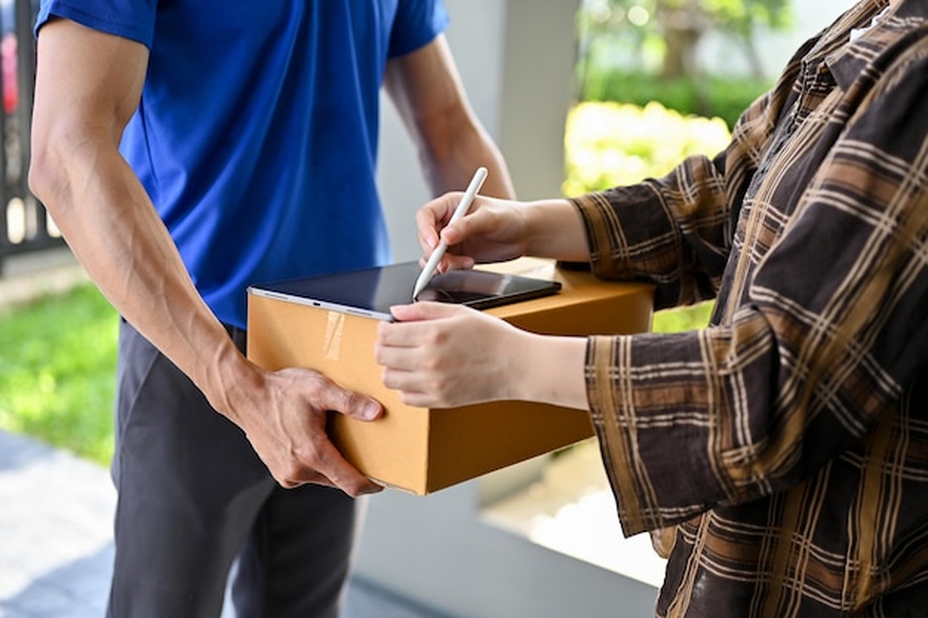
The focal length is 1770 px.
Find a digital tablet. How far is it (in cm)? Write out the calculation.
Pixel: (399, 289)
Edges: (248, 289), (559, 286)
Apparent size = sqrt((559 - 248)^2 + (289 - 286)^2) = 311 px
Real size: about 30.3 cm
Depth = focal length * real size / apparent size = 1770 * 30.3 / 311 = 172.4 cm
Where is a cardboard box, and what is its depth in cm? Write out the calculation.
Pixel: (443, 430)
Edges: (251, 359), (648, 326)
Apparent size = sqrt((648 - 251)^2 + (359 - 326)^2) = 398 px
Real size: about 37.9 cm
Depth = focal length * real size / apparent size = 1770 * 37.9 / 398 = 168.6 cm
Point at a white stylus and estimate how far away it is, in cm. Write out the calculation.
Pixel: (452, 220)
Edges: (412, 298), (484, 168)
Apparent size = sqrt((484 - 412)^2 + (298 - 168)^2) = 149 px
Real size: about 14.4 cm
Depth = focal length * real size / apparent size = 1770 * 14.4 / 149 = 171.1 cm
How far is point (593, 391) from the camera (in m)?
1.51
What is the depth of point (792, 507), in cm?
158.1
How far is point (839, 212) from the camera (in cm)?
146.1
